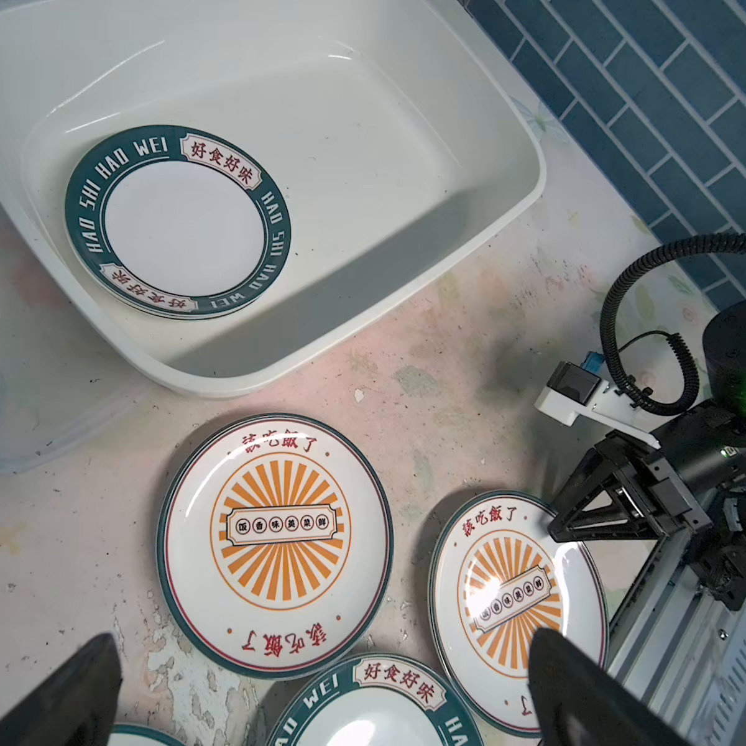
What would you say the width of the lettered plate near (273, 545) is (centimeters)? ~17.8 cm
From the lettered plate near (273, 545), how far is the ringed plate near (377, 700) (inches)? ~5.1 in
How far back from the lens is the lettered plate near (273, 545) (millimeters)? ~325 mm
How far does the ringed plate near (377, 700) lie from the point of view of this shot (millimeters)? ~309 mm
